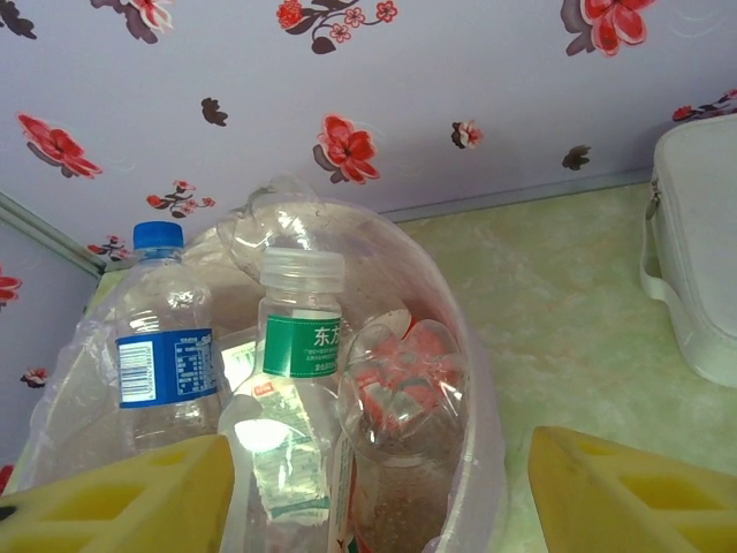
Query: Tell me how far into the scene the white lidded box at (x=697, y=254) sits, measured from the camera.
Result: It's about 15.1 inches away.
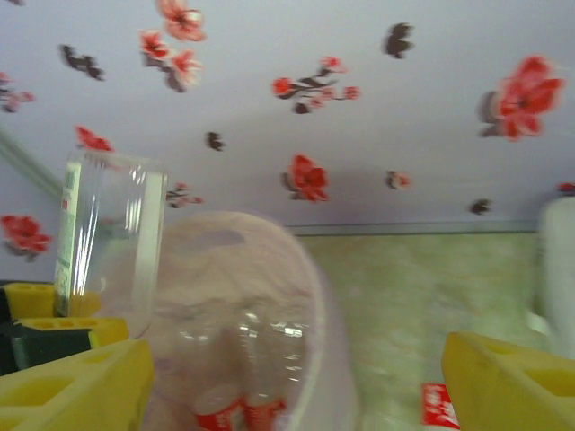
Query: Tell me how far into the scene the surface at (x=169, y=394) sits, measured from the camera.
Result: It's about 17.1 inches away.
